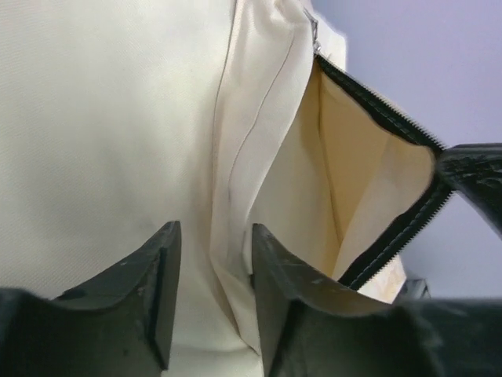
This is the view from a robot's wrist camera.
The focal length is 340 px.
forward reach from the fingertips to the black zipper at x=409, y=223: 1.8 cm
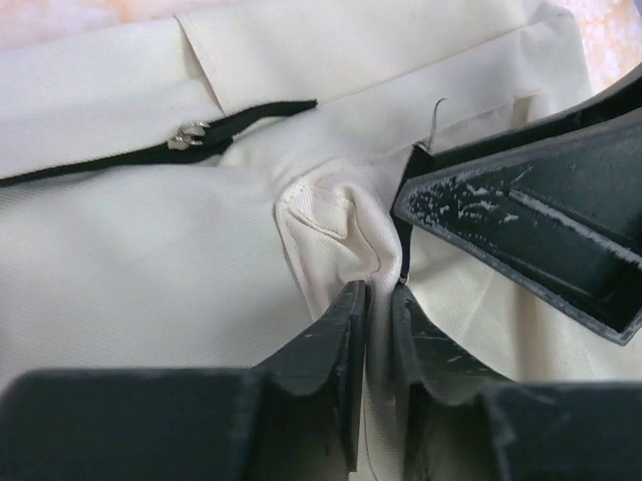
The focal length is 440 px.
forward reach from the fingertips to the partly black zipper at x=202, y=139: 5.1 cm
